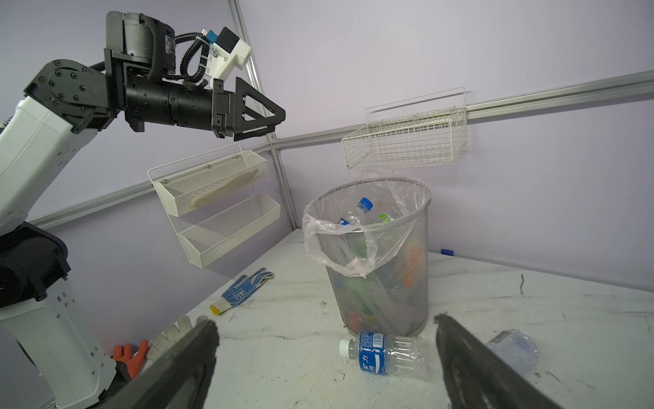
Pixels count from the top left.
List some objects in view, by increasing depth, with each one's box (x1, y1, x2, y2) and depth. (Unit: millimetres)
1. clear plastic bottle: [486, 329, 539, 375], 388 mm
2. clear plastic bag: [302, 172, 431, 277], 396 mm
3. mesh trash can: [303, 177, 431, 336], 413 mm
4. clear plastic bottle: [339, 333, 429, 380], 421 mm
5. small blue object: [359, 333, 386, 374], 427 mm
6. small blue object: [359, 197, 373, 213], 529 mm
7. white wire basket: [342, 88, 467, 169], 620 mm
8. white glove: [146, 315, 208, 362], 649 mm
9. white wire basket: [148, 144, 266, 217], 750 mm
10. white metal shelf rack: [148, 144, 280, 268], 750 mm
11. blue glove: [210, 268, 275, 315], 774 mm
12. white wire basket: [177, 194, 280, 268], 798 mm

